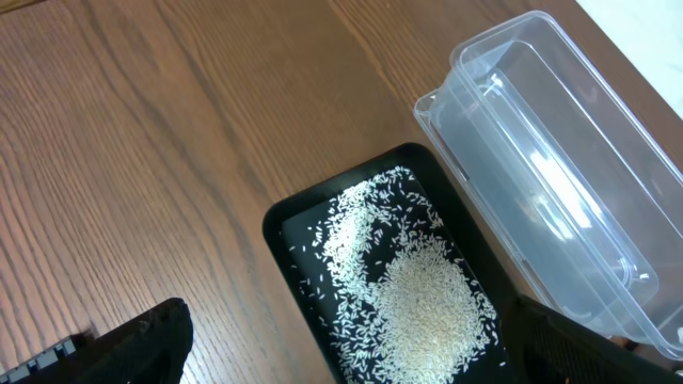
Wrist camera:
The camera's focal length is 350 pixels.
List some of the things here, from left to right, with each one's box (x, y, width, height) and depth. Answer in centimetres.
1. black plastic tray: [263, 143, 254, 240]; 35.2 cm
2. clear plastic container: [415, 12, 268, 347]; 41.2 cm

